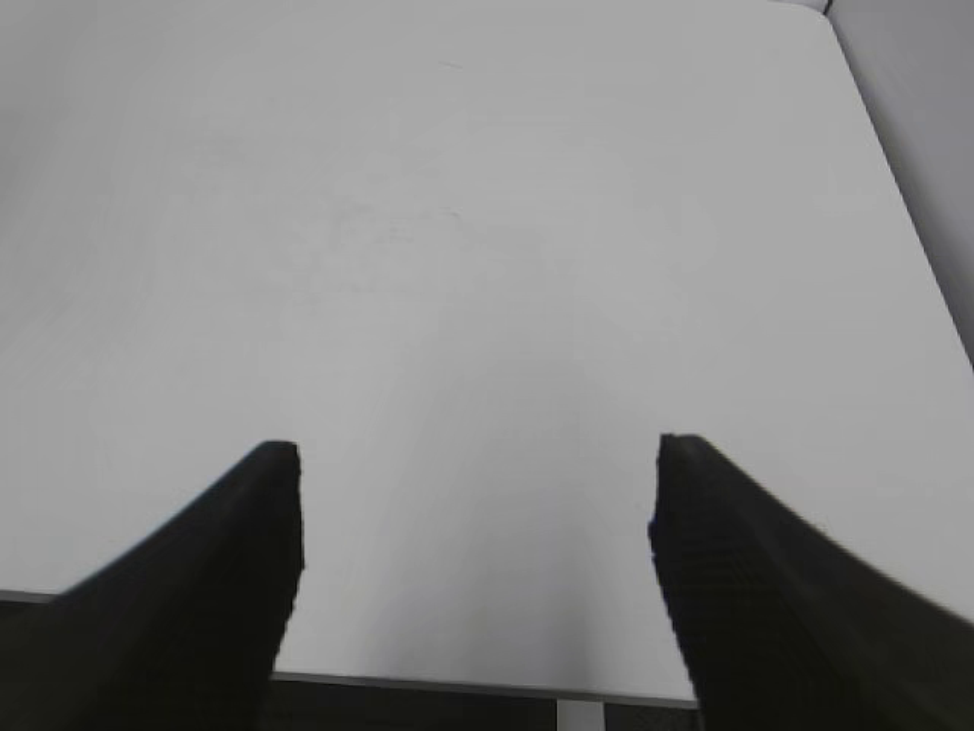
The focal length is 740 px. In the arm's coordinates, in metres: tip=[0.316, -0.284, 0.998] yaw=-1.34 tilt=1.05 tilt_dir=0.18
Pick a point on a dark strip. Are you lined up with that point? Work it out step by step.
Dark strip: at (458, 708)
Going straight down, the gripper lands at: (424, 728)
Offset right in the picture ≈ 0.015 m
Offset up in the picture ≈ 0.011 m
Picture right, in the arm's axes = (cos(yaw), sin(yaw)) = (cos(-1.34), sin(-1.34)) = (0.229, -0.973)
Picture up, in the arm's axes = (-sin(yaw), cos(yaw)) = (0.973, 0.229)
Move = offset right × picture right + offset up × picture up = 0.015 × (0.229, -0.973) + 0.011 × (0.973, 0.229) = (0.014, -0.012) m
Goal = tip + move = (0.316, -0.284) + (0.014, -0.012) = (0.330, -0.296) m
Distance to move = √(0.014² + (-0.012)²) = 0.018 m
Lined up (within 0.02 m)? 0.018 < 0.02, so yes
